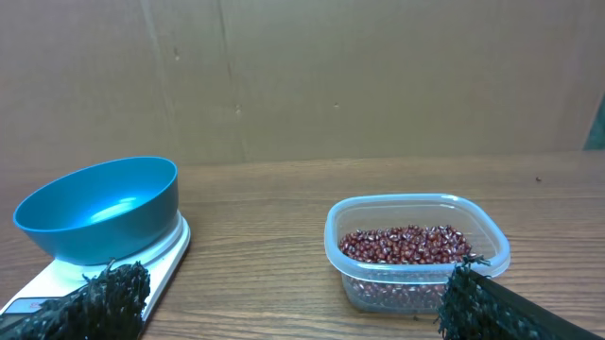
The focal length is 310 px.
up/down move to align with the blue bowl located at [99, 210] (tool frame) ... 0.15m down
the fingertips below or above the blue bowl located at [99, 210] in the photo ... below
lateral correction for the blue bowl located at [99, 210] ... left
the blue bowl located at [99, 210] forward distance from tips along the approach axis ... 0.28m
